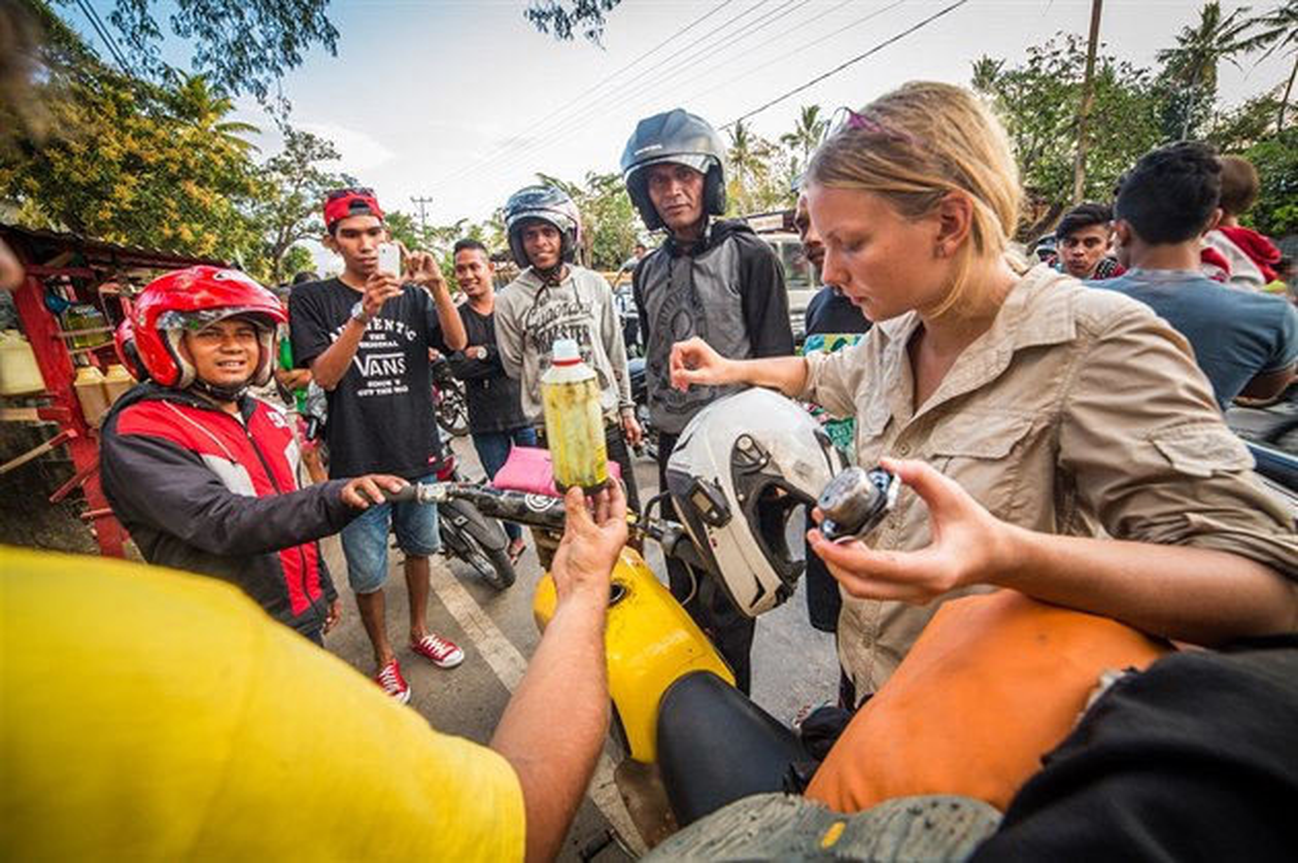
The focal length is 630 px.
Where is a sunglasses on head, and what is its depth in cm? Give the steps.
Pixel: (862, 126)
Edge pixels: (829, 122), (921, 145)
Span in the image = √((921 - 829)² + (145 - 122)²) = 95 px
Real span ≈ 11.9 cm
Depth = focal length × real span / span in the image = 630 × 11.9 / 95 = 78.9 cm
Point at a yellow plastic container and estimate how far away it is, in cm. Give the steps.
Pixel: (573, 421)
Edge pixels: (563, 338), (586, 491)
Span in the image = √((586 - 563)² + (491 - 338)²) = 155 px
Real span ≈ 21.6 cm
Depth = focal length × real span / span in the image = 630 × 21.6 / 155 = 87.8 cm
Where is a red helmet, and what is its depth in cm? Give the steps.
Pixel: (196, 314)
Edge pixels: (134, 330), (281, 303)
Span in the image = √((281 - 134)² + (330 - 303)²) = 149 px
Real span ≈ 24.9 cm
Depth = focal length × real span / span in the image = 630 × 24.9 / 149 = 105.3 cm
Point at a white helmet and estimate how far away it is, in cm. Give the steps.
Pixel: (744, 480)
Edge pixels: (744, 614), (755, 390)
Span in the image = √((755 - 744)² + (614 - 390)²) = 224 px
Real span ≈ 33.2 cm
Depth = focal length × real span / span in the image = 630 × 33.2 / 224 = 93.4 cm
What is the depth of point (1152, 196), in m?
1.244
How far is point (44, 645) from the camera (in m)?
0.358
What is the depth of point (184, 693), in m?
0.373
